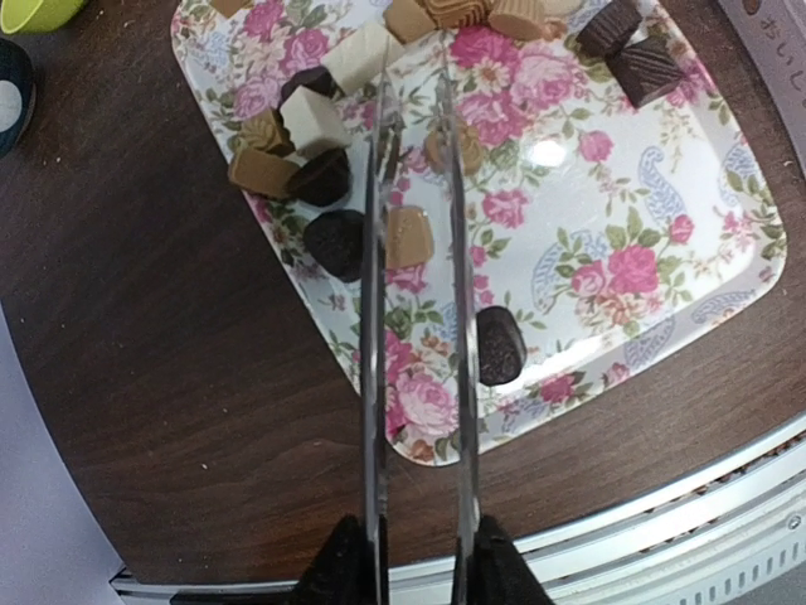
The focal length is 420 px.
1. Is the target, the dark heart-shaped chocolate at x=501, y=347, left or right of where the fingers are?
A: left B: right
B: right
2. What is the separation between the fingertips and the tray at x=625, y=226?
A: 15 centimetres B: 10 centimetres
A: 15 centimetres
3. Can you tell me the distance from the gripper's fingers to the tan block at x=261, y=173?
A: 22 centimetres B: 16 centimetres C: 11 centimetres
B: 16 centimetres
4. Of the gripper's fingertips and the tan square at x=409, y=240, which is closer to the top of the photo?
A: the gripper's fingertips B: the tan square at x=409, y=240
B: the tan square at x=409, y=240
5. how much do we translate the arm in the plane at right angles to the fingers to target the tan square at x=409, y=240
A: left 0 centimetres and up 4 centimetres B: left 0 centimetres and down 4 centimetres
A: left 0 centimetres and up 4 centimetres
